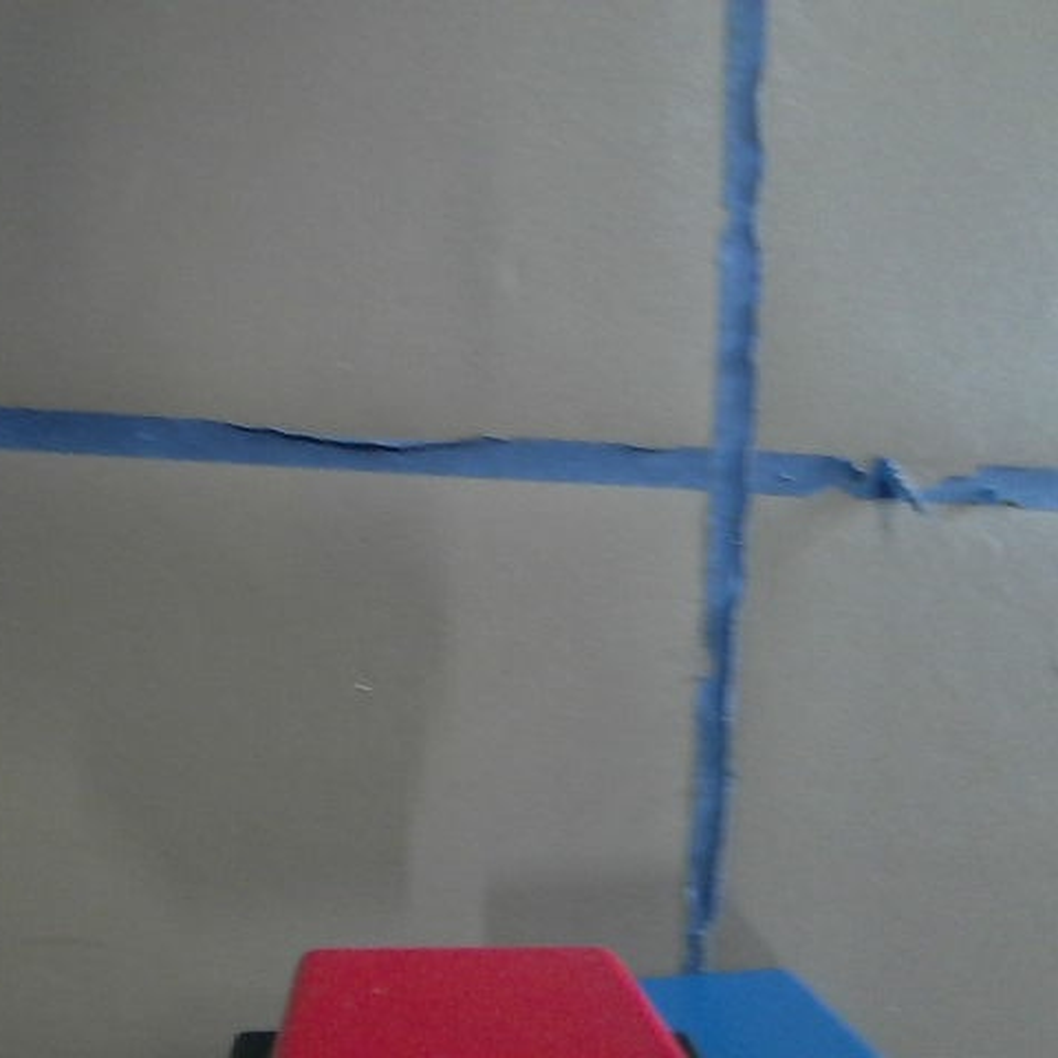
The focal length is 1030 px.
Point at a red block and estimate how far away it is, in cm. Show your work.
Position in the image: (393, 1001)
Opposite edges: (289, 1002), (649, 1002)
Size in pixels = 649 - 289 = 360 px
Actual size ~ 4.9 cm
Distance from the camera = focal length * actual size / size in pixels = 1030 * 4.9 / 360 = 14.0 cm
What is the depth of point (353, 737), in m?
0.233
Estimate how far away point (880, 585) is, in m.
0.239
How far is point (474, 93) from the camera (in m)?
0.243
